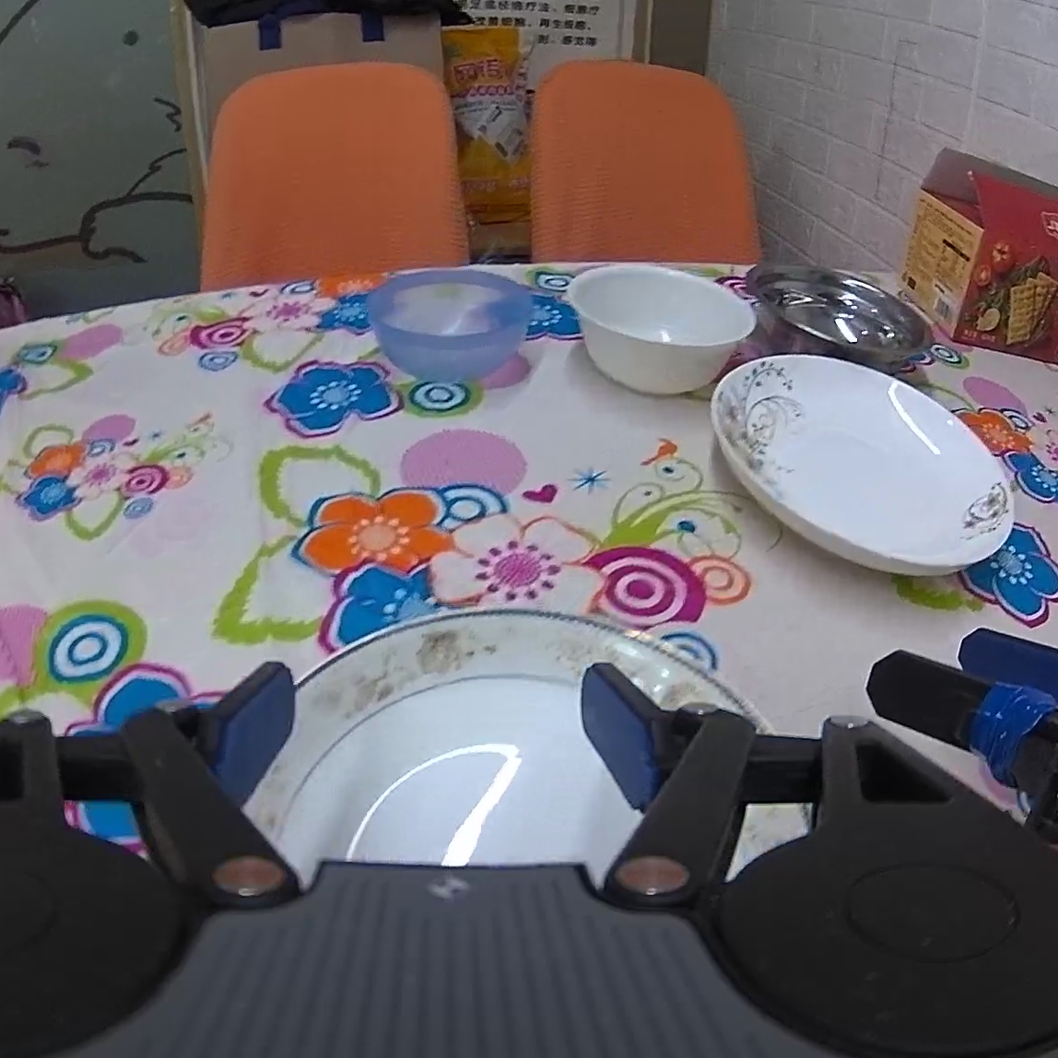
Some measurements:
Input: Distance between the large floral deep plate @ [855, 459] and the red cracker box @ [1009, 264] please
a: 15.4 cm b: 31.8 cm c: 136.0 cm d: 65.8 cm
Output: b: 31.8 cm
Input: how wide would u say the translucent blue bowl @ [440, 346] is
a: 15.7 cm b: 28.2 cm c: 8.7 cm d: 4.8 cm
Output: c: 8.7 cm
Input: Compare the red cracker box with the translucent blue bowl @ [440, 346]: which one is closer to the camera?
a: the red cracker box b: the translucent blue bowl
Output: b: the translucent blue bowl
